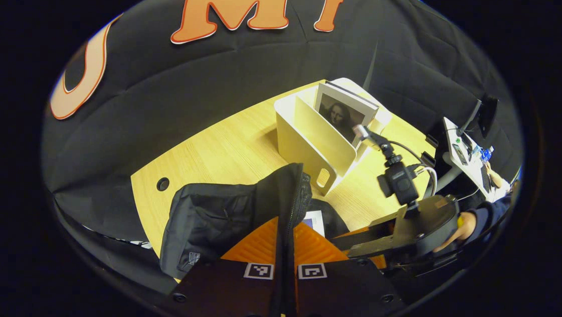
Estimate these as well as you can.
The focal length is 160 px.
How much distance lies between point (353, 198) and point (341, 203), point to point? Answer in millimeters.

43 millimeters

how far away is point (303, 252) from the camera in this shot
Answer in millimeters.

85 millimeters

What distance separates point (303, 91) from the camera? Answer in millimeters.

407 millimeters

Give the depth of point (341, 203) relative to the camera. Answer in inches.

15.8 inches

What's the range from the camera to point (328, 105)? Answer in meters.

0.383 meters

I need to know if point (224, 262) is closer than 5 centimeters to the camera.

no

